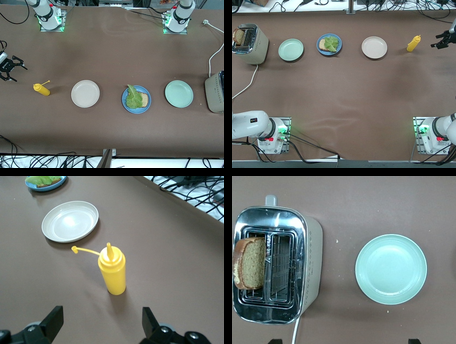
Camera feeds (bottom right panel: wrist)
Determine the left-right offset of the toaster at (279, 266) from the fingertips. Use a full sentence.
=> The left/right displacement of the toaster at (279, 266) relative to the tool tip is 0.166 metres left.
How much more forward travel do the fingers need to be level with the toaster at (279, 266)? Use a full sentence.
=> Moving straight along its axis, the tool tip reaches the level of the toaster at (279, 266) after 0.300 metres.
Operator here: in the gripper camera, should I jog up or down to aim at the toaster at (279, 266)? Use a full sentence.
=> To be aimed dead at the toaster at (279, 266), I should move in my camera view up.
